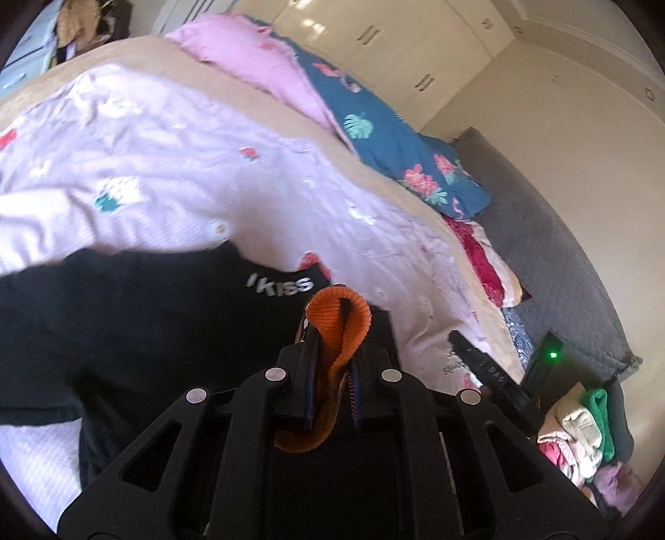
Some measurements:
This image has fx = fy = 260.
[request] How far back from the lens is the orange ribbed cuff at (339,327)? I need it in inches.
[reply] 3.9 inches
[request] How far back from the lens is the black garment at (137,332)? I need it in inches.
[reply] 6.7 inches
[request] How far back from the lens is the point at (329,186)? I need it in inches.
[reply] 22.3 inches
